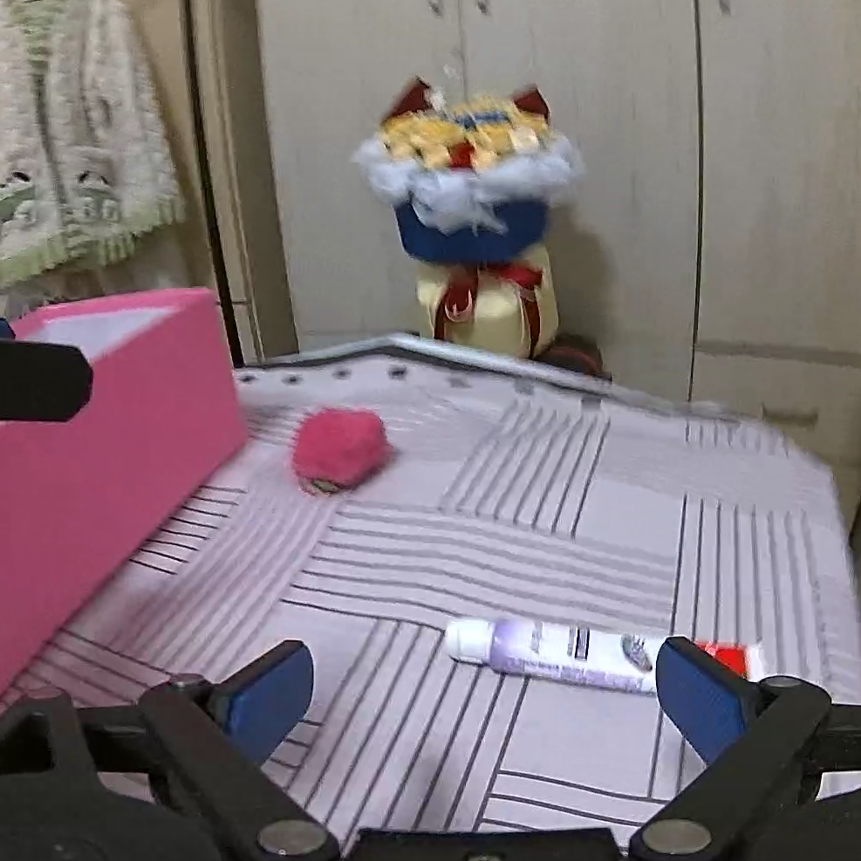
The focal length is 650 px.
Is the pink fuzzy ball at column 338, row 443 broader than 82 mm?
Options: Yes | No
No
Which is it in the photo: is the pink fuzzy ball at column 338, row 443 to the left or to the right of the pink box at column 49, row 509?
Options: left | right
right
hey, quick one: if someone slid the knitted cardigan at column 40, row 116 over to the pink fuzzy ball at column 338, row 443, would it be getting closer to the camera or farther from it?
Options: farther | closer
closer
